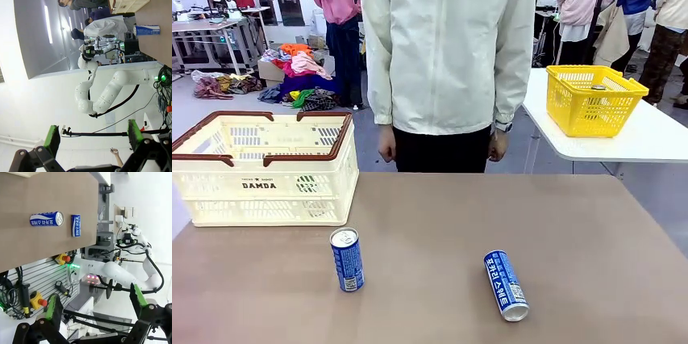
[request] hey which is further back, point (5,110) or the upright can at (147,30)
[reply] point (5,110)
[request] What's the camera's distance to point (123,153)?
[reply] 2.44m
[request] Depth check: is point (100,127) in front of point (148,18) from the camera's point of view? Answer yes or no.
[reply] no
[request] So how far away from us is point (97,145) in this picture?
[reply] 2.61m
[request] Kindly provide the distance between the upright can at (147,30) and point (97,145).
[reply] 2.61m
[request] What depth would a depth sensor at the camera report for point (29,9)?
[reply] 2.06m
